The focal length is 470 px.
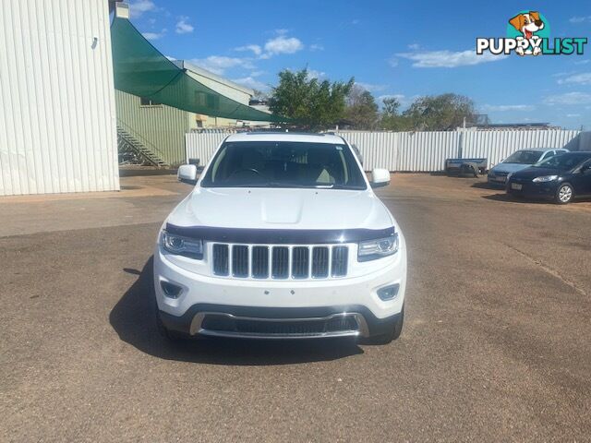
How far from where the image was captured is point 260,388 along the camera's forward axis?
10.3 ft

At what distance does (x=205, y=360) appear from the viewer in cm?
350

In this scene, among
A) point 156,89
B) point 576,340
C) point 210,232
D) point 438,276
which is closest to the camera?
point 210,232

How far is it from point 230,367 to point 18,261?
4.20 meters

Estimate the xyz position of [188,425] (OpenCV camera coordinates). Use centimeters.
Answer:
(-62, 118, 274)

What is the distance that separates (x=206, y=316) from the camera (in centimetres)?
319

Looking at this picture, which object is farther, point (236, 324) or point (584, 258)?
point (584, 258)

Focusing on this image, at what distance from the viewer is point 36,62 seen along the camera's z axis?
12.8 meters

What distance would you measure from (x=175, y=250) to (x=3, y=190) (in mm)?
12071

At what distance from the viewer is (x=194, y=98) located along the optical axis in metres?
18.5

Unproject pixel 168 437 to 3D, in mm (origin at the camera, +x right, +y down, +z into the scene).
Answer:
(-705, 1197, 2629)

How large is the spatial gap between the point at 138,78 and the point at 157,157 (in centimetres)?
1273

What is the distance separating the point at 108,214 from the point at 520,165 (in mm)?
14056

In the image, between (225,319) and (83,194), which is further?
(83,194)

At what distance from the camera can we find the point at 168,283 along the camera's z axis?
10.8ft

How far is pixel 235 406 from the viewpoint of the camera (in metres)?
2.94

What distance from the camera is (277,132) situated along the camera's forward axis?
5.89 metres

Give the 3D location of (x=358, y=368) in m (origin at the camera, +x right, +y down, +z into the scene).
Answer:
(0.46, 1.07, 3.44)

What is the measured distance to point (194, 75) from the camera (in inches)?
1109

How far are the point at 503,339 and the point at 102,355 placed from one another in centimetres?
325

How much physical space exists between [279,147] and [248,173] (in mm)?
560

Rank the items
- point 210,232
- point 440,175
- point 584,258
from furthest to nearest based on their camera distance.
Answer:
point 440,175 → point 584,258 → point 210,232

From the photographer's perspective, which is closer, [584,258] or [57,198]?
[584,258]
